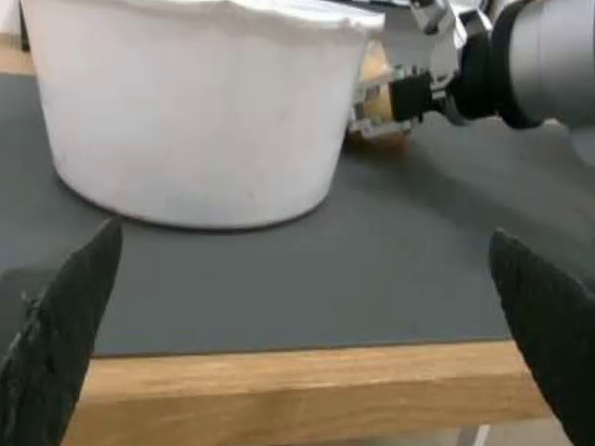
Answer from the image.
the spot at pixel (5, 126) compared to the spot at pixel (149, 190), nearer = The spot at pixel (149, 190)
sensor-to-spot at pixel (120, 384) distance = 0.19 meters
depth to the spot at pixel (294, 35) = 0.26 meters
